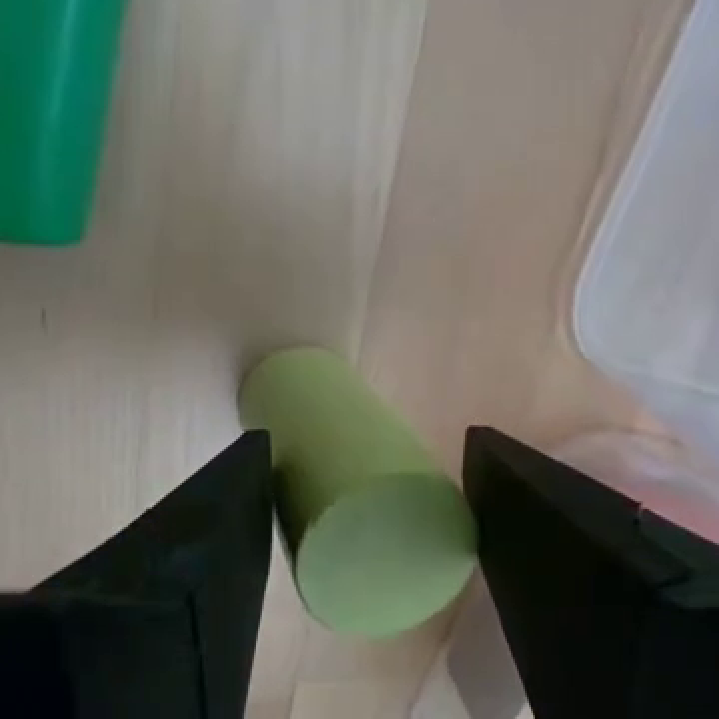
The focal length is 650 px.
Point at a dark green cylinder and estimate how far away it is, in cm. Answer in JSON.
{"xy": [4, 110], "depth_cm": 9.5}
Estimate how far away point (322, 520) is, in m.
0.09
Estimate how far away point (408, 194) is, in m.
0.14
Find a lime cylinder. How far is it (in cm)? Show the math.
Location: (356, 490)
Edge pixels: (281, 512), (432, 461)
Size in the image = √((432 - 281)² + (512 - 461)²) = 159 px
Real size ≈ 2.4 cm
Distance = focal length · real size / size in the image = 650 · 2.4 / 159 = 9.8 cm
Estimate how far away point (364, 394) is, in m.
0.12
